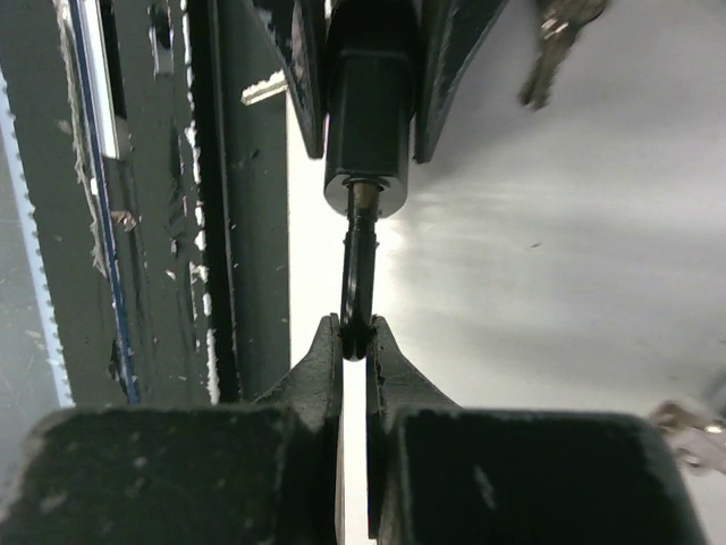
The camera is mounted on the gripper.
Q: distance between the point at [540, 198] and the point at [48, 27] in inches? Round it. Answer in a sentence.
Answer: distance from the point at [540, 198] to the point at [48, 27] is roughly 9 inches
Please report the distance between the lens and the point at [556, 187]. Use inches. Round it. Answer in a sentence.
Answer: From the lens, the point at [556, 187] is about 6 inches away.
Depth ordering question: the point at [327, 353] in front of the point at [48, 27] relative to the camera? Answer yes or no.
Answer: Yes.
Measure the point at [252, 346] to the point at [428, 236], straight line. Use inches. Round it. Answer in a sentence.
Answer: The direct distance between the point at [252, 346] and the point at [428, 236] works out to 5 inches.
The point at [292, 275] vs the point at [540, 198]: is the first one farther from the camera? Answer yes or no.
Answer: Yes.
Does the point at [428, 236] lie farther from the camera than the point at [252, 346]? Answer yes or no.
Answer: No.
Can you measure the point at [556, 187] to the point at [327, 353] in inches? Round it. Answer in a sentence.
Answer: distance from the point at [556, 187] to the point at [327, 353] is roughly 4 inches
